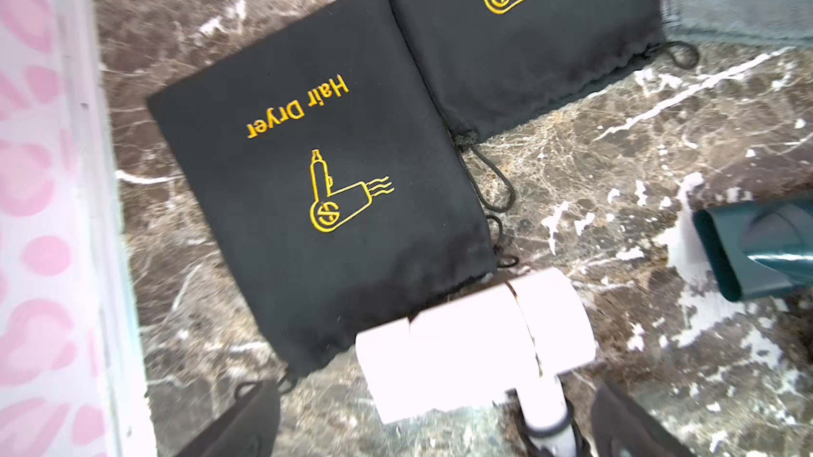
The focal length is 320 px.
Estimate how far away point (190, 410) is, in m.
0.267
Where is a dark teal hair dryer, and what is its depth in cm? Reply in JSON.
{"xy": [804, 240], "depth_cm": 22.5}
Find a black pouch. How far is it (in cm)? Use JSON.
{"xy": [303, 131], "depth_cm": 26.9}
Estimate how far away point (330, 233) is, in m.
0.272
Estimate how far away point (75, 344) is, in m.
0.292
